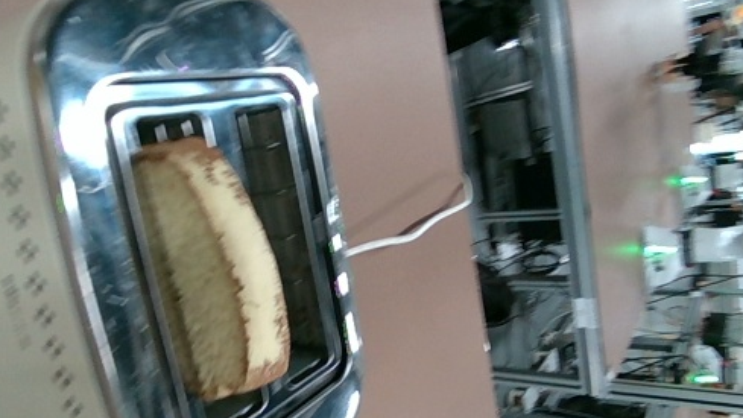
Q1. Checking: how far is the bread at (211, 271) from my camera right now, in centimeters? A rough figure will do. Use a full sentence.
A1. Looking through the camera, the bread at (211, 271) is about 21 cm away.

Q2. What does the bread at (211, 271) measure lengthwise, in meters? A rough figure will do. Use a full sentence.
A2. The true length of the bread at (211, 271), not its pixel size, is 0.10 m.

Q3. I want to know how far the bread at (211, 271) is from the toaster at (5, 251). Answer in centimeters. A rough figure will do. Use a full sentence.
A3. Taking depth into account, the bread at (211, 271) and the toaster at (5, 251) are 9 cm apart.

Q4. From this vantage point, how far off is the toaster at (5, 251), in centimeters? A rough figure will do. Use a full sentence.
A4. The toaster at (5, 251) is at a depth of 23 cm.

